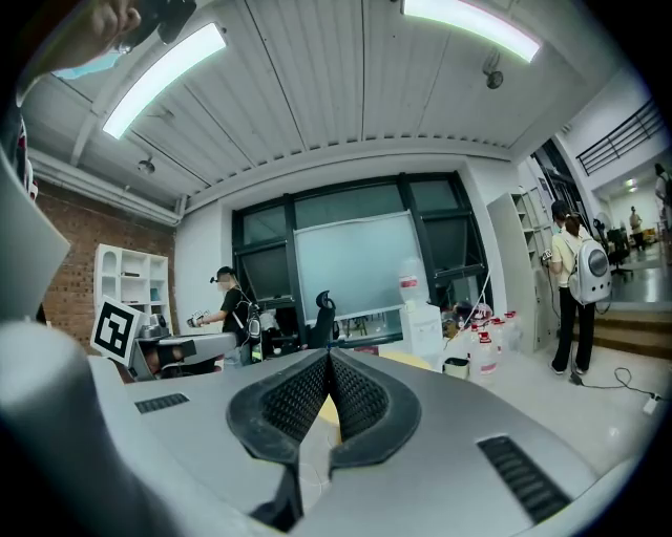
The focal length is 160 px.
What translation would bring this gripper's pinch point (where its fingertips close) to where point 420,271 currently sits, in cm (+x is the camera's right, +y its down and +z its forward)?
(77.4, -4.8, 120.8)

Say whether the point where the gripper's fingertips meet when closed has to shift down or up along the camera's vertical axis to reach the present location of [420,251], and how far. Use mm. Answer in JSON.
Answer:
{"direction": "up", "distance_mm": 292}

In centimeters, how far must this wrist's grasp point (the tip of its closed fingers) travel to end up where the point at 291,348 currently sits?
197.9

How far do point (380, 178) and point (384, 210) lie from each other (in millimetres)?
451

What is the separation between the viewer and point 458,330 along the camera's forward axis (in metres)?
1.481

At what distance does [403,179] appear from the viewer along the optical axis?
74.30 inches

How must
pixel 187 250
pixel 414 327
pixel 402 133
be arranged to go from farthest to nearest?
pixel 187 250 > pixel 402 133 > pixel 414 327

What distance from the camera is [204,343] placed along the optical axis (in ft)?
0.533

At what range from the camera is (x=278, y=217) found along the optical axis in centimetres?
220.6

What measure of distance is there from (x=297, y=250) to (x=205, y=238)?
134.9cm

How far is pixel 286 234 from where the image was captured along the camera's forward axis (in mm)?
1986

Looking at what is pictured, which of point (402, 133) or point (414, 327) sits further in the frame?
point (402, 133)

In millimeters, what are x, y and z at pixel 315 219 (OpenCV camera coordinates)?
(-255, -703, 2135)

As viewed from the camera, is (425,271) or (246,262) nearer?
(425,271)

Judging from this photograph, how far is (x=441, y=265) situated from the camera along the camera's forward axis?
1948 millimetres

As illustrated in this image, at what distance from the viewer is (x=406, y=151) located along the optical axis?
63.27 inches

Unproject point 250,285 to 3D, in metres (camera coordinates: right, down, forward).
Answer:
(-1.232, 0.225, 2.194)

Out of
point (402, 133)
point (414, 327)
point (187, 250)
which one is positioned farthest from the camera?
point (187, 250)

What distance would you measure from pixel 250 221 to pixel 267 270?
84.5cm

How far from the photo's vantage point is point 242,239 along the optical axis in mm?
2241

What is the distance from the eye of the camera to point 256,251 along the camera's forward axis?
2073 mm

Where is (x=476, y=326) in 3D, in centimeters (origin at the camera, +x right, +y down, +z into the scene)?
(146.5, 58.0, 127.4)

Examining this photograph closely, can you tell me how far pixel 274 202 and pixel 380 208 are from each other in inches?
58.93

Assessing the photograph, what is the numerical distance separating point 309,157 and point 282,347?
227.1 centimetres

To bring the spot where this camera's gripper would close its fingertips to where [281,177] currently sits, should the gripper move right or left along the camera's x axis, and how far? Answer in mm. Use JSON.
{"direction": "left", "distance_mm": 646}

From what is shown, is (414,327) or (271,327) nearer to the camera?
(414,327)

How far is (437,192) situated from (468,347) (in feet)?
6.813
